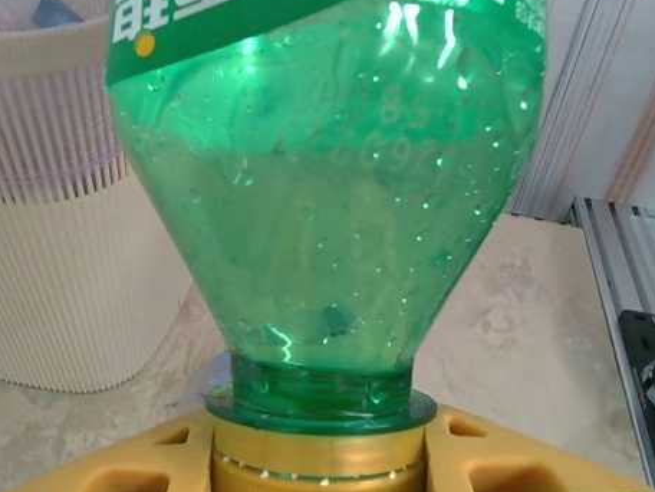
Seen from the camera, point 329,192 lies at a depth of 0.065 meters.
Point 641,433 has a depth from the camera of 0.471 meters.
Point 308,6 lies at roughly 0.060 meters from the camera.
The scene depth at point 13,157 is 0.293 meters.
